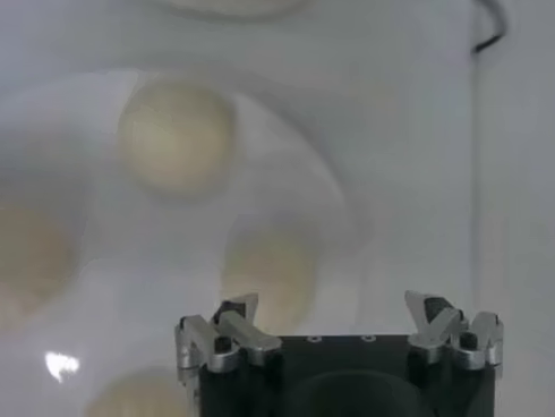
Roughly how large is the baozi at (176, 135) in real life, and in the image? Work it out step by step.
True size ≈ 9.6 cm
Opposite edges: (156, 189), (195, 86)
Size in pixels = √((195 − 156)² + (189 − 86)²) = 110 px
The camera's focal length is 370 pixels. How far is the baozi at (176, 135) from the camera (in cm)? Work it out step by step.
Distance from the camera = focal length × true size / size in pixels = 370 × 9.6 / 110 = 32.3 cm
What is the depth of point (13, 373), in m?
0.252
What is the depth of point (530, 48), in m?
0.366
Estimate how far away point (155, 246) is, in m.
0.296
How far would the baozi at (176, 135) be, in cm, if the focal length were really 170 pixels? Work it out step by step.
Distance from the camera = focal length × true size / size in pixels = 170 × 9.6 / 110 = 14.8 cm
